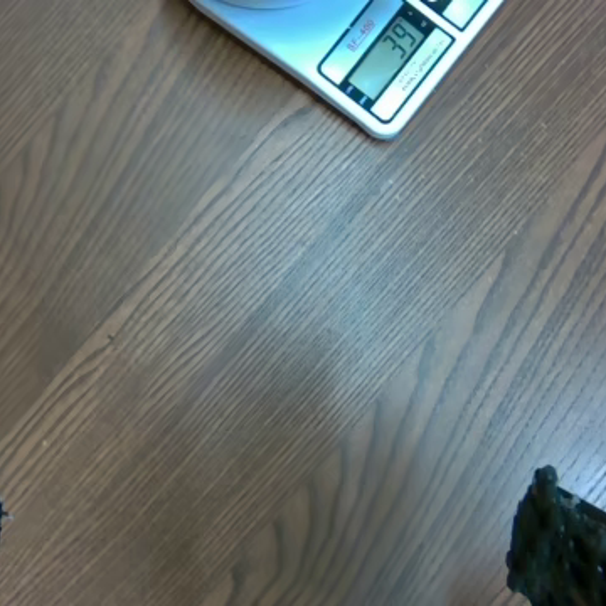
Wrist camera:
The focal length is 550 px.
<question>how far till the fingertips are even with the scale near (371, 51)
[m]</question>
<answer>The scale near (371, 51) is 0.292 metres ahead.</answer>
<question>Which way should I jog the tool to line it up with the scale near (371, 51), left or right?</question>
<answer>Right!</answer>
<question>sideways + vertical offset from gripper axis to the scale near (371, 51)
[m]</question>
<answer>Move 0.066 metres to the right and 0.065 metres up.</answer>
